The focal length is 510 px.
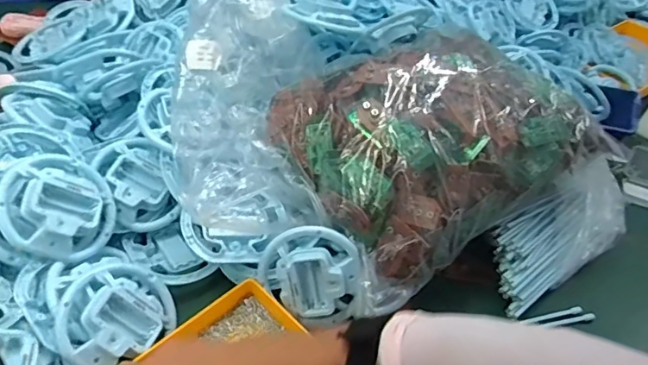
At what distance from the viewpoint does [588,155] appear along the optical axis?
0.593 m

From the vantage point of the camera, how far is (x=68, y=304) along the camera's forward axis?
0.444 meters

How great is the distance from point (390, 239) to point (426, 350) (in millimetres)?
167

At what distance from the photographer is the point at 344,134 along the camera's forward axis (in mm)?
516

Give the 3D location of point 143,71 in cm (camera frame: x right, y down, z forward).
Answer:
(-20.9, -13.0, 59.7)

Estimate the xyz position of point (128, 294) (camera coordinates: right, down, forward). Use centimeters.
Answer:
(-17.5, 10.0, 46.5)

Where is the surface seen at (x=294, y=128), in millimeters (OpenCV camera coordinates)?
(-31, -57, 538)

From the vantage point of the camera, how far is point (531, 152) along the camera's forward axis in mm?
532

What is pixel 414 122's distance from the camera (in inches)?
19.55

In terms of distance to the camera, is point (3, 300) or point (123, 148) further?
point (123, 148)

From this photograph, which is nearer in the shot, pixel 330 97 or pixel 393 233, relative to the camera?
pixel 393 233

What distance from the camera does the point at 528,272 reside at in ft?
1.788

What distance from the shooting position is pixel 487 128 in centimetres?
51.6

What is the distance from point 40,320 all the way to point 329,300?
0.819 ft

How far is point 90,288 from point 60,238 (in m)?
0.053

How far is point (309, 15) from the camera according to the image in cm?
58.3

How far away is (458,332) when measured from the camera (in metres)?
0.336

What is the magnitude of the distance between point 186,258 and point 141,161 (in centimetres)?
11.4

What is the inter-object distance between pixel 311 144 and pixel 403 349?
25.9cm

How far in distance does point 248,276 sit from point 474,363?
26.3 centimetres
